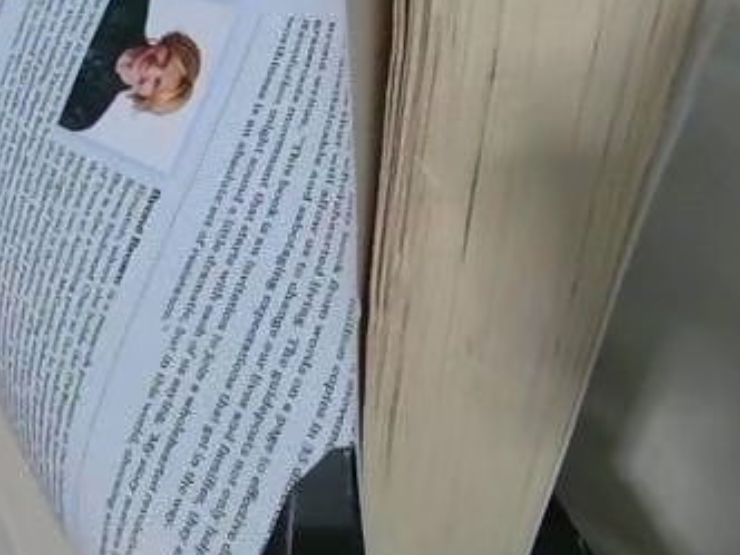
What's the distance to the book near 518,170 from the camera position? about 7.0 cm
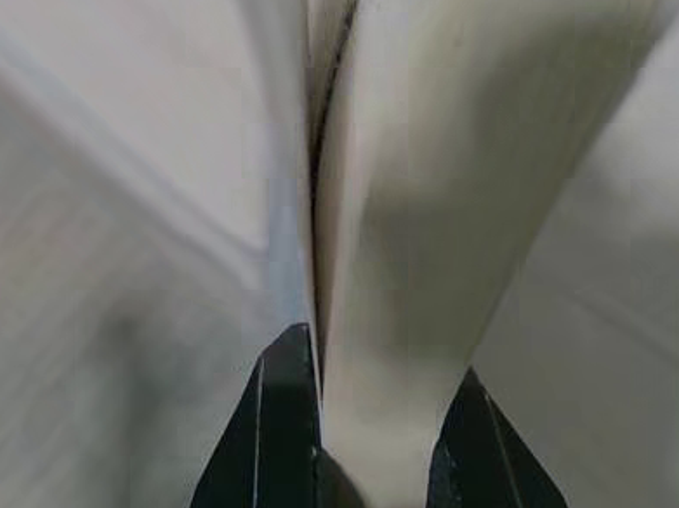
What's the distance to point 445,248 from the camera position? about 6.4 cm
